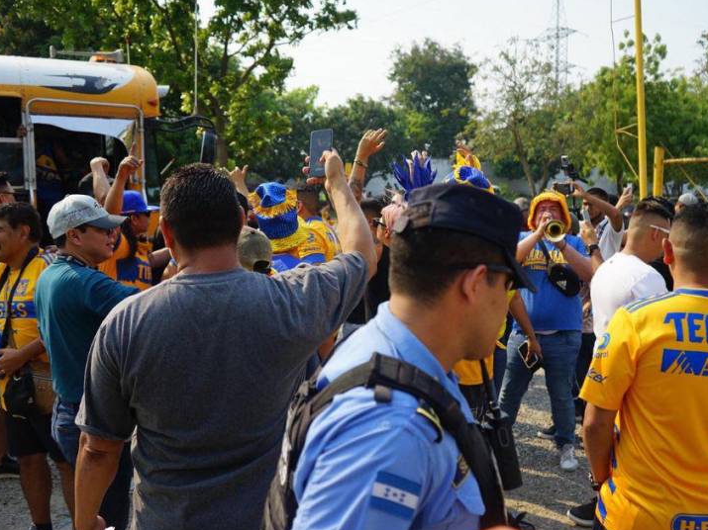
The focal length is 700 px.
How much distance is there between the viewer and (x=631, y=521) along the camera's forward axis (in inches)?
105

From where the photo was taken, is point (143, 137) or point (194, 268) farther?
point (143, 137)

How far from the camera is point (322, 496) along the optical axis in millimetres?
1347

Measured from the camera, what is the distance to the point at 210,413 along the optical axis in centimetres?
237

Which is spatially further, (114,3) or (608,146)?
(608,146)

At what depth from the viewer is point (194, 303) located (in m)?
2.35

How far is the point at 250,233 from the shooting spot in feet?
14.1

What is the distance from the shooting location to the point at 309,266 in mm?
2752

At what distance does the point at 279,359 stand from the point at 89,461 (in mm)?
760

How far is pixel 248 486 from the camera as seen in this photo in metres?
2.46

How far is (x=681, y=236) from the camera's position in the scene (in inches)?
109

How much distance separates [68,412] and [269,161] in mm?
43047

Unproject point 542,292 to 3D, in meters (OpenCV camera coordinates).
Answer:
(1.50, 0.22, 5.45)

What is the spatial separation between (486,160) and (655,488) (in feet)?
138

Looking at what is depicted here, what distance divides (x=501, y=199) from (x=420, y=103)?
77.6m

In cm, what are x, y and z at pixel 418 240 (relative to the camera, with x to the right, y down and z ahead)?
(15, -6, 163)

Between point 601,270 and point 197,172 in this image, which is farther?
point 601,270

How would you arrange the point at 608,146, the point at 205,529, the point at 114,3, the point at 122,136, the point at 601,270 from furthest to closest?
the point at 608,146 → the point at 114,3 → the point at 122,136 → the point at 601,270 → the point at 205,529

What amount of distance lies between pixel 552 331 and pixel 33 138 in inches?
234

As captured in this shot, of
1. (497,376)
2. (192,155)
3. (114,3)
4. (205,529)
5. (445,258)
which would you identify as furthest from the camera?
(192,155)

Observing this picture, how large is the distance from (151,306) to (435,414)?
128cm

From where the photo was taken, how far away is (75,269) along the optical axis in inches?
132

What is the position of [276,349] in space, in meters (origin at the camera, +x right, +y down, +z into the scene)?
(-0.26, 0.29, 2.42)
